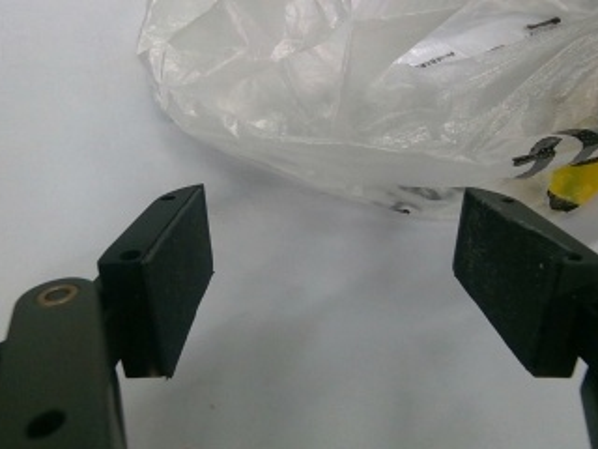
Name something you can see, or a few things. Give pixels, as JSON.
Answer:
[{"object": "crumpled plastic bag", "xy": [397, 85]}]

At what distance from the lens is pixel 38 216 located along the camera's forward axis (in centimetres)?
15.9

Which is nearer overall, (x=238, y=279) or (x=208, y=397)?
(x=208, y=397)

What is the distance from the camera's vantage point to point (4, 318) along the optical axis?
0.445 feet

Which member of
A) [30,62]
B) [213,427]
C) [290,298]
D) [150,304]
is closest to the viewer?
[150,304]

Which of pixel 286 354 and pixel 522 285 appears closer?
pixel 522 285

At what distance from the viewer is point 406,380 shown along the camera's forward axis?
12.7cm

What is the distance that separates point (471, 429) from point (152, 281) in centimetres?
10.5

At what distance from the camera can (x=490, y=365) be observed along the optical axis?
0.13 meters

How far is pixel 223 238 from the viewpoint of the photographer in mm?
155

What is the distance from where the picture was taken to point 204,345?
5.15 inches

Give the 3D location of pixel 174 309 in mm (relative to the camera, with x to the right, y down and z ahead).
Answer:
(-25, 17, 83)

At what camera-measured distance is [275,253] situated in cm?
15.2

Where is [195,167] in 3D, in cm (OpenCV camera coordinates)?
(-4.5, -2.5, 17.6)

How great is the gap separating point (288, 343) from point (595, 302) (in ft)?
0.28

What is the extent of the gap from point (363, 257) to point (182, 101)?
100 mm

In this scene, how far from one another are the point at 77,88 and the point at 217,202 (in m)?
0.10

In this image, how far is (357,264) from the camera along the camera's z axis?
0.15 metres
